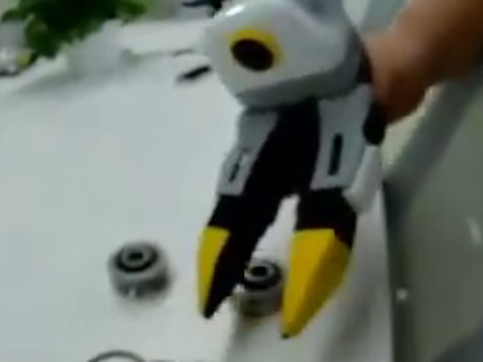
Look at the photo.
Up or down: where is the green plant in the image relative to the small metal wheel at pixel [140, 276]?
up

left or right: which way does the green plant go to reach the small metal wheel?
right

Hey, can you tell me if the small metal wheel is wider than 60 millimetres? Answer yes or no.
no

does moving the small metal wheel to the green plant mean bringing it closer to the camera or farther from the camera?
farther

